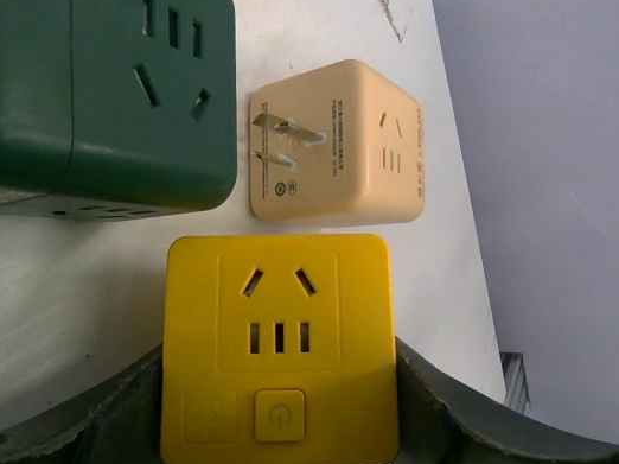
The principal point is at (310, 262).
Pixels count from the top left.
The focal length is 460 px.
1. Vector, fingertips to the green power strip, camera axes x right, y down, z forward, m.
(-0.032, -0.053, -0.069)
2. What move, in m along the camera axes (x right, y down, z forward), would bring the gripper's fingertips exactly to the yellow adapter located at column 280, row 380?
(0.001, 0.004, -0.038)
